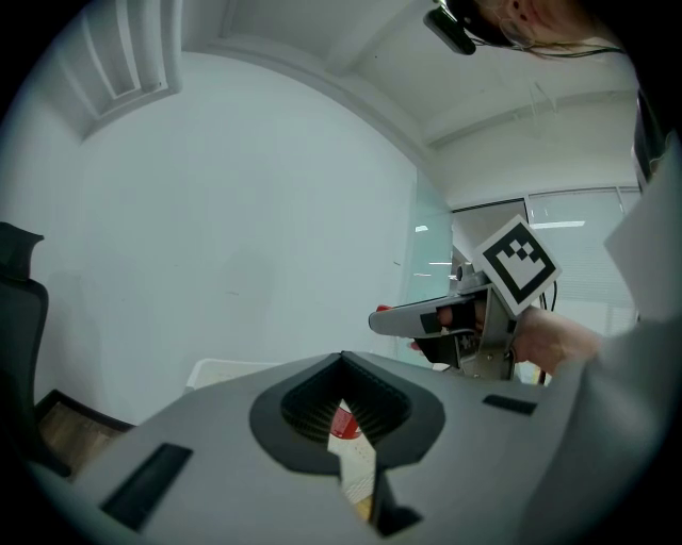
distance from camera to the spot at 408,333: 0.15 m
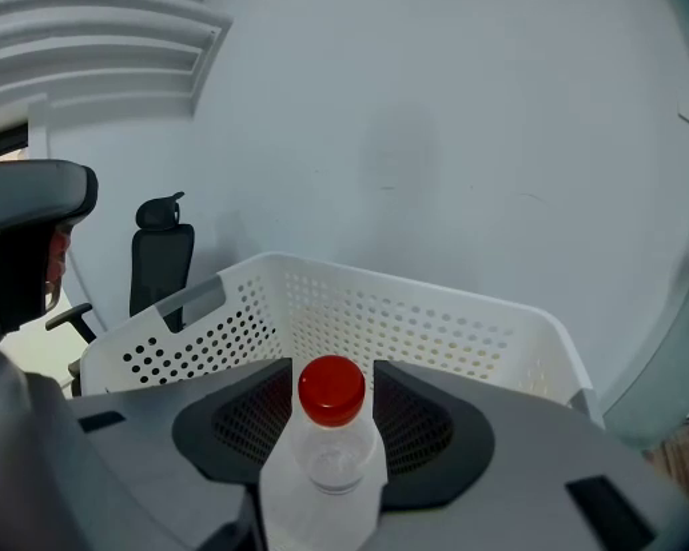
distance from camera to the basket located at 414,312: 0.21 m
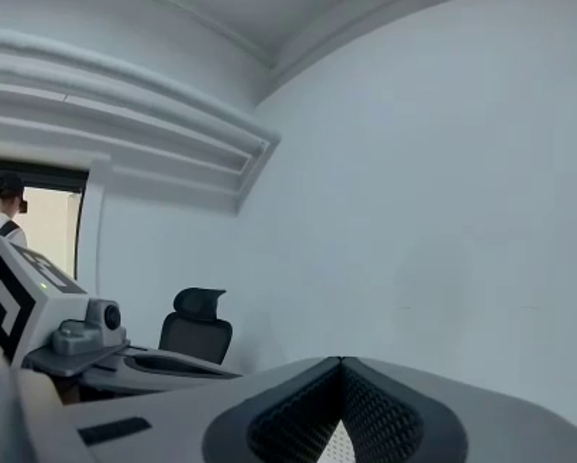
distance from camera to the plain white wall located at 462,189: 0.59 m
